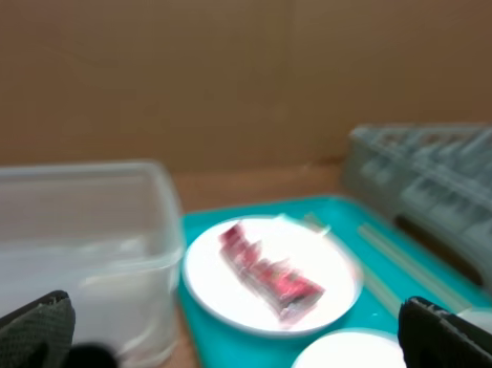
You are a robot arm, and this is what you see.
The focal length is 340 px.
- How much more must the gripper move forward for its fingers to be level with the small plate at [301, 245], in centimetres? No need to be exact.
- The small plate at [301, 245]: 29 cm.
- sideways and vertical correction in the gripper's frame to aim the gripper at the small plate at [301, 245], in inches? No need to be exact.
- Move the gripper 3 in to the right and 7 in down.
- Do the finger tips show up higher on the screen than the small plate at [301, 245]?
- No.
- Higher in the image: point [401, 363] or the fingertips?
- The fingertips are higher in the image.
